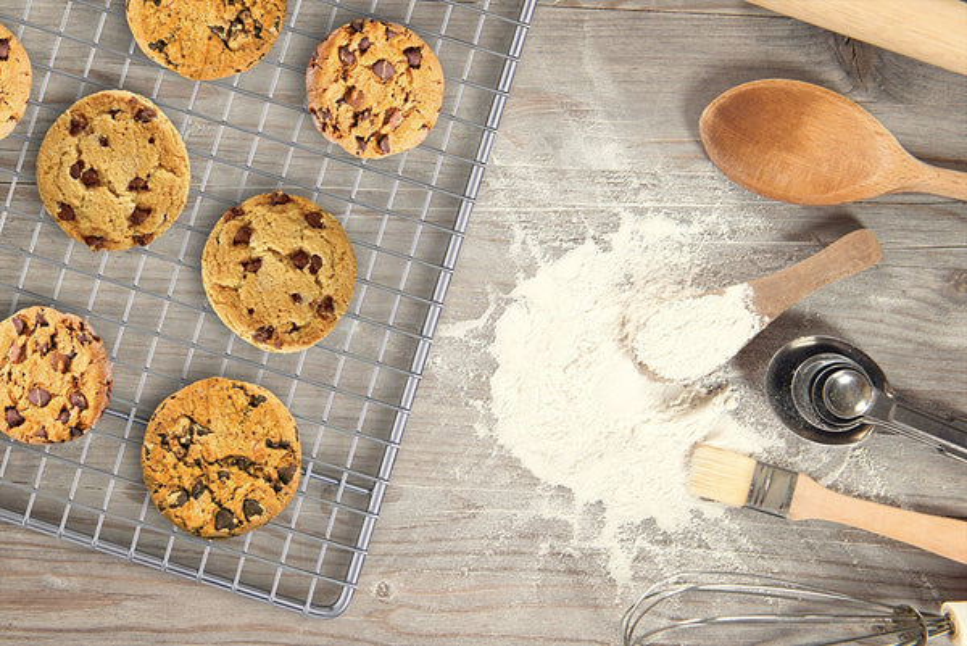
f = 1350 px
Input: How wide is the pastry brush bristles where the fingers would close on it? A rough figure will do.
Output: 27 millimetres.
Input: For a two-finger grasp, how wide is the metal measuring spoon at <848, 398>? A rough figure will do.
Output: 41 millimetres.
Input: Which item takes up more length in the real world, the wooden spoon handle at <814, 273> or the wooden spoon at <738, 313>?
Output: The wooden spoon.
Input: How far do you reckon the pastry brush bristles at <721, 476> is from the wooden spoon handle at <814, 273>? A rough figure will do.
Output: 97 millimetres.
